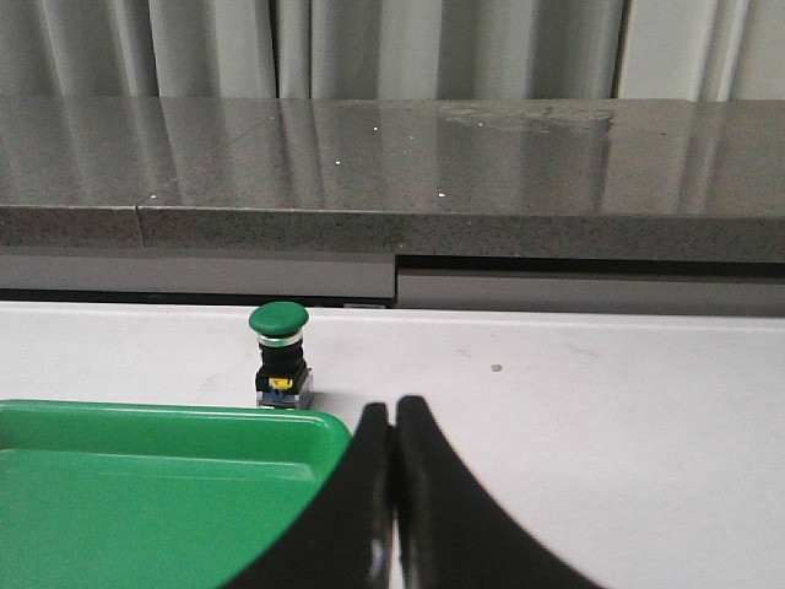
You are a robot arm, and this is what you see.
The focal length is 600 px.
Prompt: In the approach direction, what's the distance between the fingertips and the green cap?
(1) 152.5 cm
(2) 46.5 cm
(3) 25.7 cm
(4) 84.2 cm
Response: (3)

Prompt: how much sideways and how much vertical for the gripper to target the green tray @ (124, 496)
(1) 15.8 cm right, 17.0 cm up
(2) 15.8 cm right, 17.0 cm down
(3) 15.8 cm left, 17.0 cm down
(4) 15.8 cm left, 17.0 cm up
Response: (3)

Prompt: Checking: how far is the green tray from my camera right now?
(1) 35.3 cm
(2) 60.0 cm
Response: (1)

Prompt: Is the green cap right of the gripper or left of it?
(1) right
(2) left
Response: (2)

